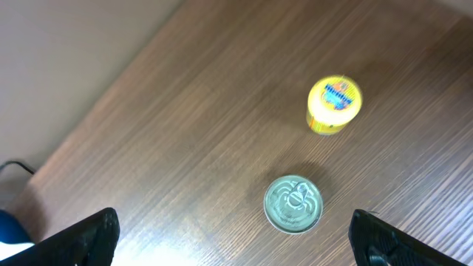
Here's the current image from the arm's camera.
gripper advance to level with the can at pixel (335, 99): 18.2 centimetres
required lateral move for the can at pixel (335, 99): Right
